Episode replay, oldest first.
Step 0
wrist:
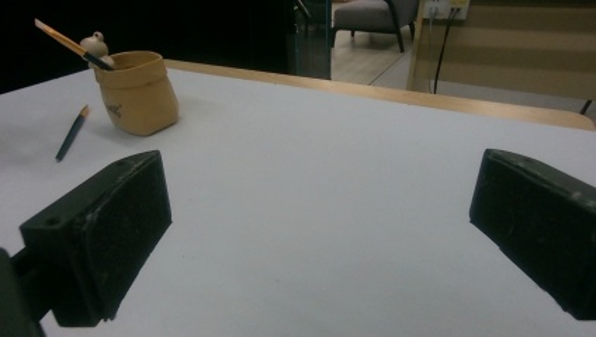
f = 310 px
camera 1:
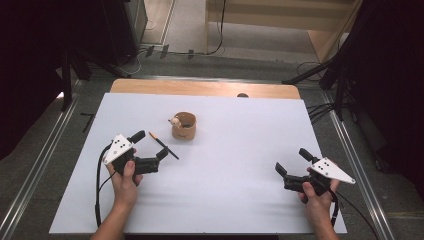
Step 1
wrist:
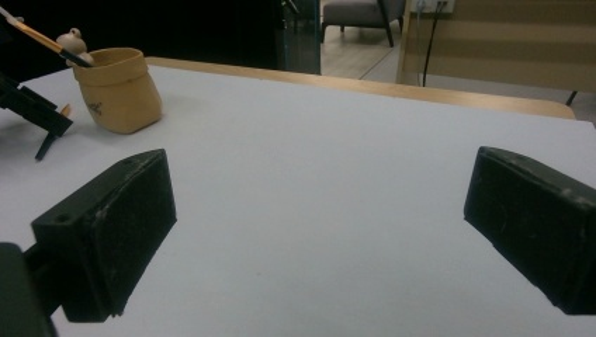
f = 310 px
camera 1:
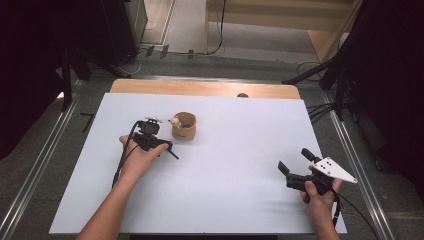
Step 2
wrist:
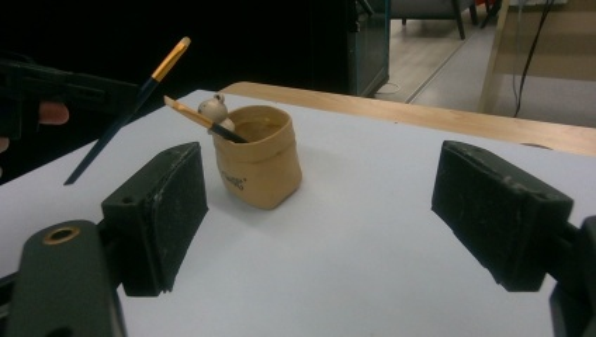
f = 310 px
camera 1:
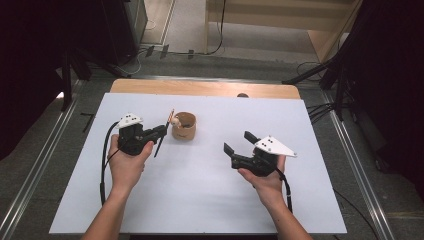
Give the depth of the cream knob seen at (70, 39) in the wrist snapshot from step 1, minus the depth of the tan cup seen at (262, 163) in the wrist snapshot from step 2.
4.7 cm.
